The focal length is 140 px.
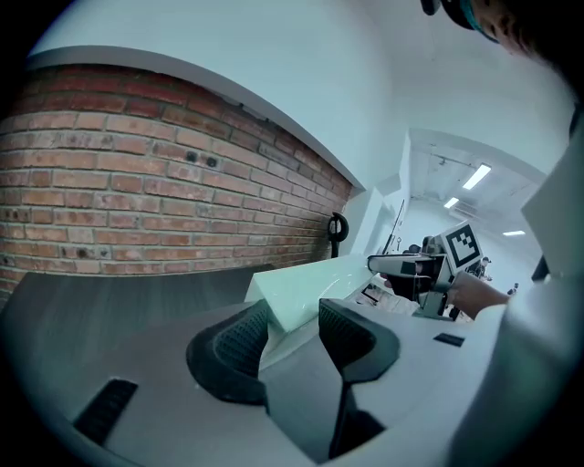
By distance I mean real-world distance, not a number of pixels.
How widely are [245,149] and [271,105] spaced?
0.190 metres

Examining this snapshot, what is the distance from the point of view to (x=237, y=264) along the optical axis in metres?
0.633

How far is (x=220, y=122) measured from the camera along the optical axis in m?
0.371

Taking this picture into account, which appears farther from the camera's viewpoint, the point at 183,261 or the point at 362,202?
the point at 362,202

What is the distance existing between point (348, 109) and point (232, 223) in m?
0.831

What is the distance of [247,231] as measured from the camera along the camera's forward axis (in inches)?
24.02

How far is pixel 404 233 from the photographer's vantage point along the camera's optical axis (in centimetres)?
446.2

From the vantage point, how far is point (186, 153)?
343mm

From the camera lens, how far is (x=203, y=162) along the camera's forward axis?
39.2 cm

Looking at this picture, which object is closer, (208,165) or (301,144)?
(208,165)

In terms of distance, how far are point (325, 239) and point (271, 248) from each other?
53.9 cm

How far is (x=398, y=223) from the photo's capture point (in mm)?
2017

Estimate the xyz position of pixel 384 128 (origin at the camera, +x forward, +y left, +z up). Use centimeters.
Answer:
(93.2, -81.5, 91.4)

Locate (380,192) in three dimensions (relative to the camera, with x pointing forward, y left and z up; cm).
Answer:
(118.1, -84.5, 35.8)

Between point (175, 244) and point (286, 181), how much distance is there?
0.555 meters

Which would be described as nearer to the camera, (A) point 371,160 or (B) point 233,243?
(B) point 233,243

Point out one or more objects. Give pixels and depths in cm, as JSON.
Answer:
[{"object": "pale slab", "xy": [306, 290], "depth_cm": 11.3}]

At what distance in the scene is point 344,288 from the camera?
0.132 m
